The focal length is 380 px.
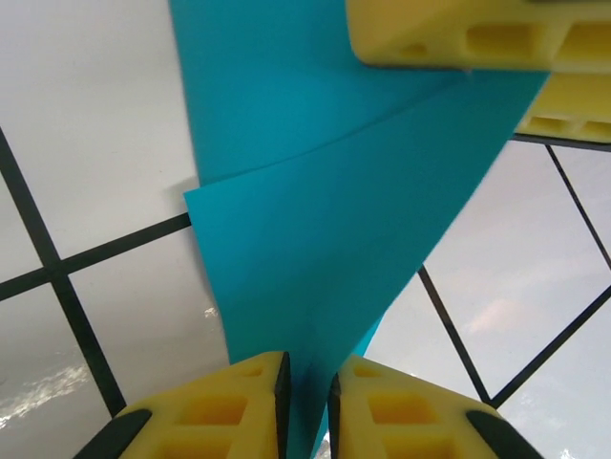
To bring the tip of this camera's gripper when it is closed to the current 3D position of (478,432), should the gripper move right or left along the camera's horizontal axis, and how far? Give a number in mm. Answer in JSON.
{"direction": "right", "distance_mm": 25}

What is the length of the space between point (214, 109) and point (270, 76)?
0.065 ft

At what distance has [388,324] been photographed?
123 millimetres

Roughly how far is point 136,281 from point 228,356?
0.03 metres

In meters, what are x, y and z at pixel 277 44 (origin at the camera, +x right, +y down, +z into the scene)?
(-0.008, -0.058, 0.116)

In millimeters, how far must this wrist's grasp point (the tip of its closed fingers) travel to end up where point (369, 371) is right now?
20

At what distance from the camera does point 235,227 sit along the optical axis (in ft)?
0.35

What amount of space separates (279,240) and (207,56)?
0.201 feet

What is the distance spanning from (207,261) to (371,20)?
7.1 centimetres

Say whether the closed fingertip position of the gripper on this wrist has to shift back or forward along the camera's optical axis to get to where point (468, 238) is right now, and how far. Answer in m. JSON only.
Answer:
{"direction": "forward", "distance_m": 0.051}

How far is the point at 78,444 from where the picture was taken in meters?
0.09

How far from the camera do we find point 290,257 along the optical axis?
0.10m

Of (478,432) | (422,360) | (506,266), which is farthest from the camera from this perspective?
(506,266)

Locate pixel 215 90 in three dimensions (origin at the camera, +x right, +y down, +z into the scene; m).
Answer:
(-0.027, -0.042, 0.113)

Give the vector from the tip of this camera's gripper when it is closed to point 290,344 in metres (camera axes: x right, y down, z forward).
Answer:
(-0.005, -0.005, 0.005)

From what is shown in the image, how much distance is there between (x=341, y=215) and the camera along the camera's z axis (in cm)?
10.2

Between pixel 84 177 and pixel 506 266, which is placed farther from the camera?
pixel 506 266

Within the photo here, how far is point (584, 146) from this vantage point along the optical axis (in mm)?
99

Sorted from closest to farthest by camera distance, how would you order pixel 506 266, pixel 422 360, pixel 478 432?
1. pixel 478 432
2. pixel 422 360
3. pixel 506 266

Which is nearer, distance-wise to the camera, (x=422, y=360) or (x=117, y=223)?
(x=117, y=223)

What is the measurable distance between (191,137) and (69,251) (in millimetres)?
46

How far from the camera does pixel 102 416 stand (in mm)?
89

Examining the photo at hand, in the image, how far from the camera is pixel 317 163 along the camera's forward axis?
10.7 cm

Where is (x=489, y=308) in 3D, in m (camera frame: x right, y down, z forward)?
(0.070, 0.029, 0.141)

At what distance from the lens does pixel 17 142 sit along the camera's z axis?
9.5cm

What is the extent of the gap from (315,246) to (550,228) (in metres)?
0.12

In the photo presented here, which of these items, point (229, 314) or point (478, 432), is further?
point (229, 314)
